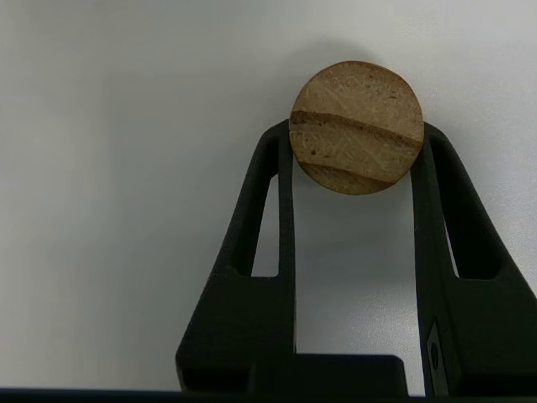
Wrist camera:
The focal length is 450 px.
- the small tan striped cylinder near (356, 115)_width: 1.2 in
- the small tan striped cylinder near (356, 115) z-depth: 4.1 in
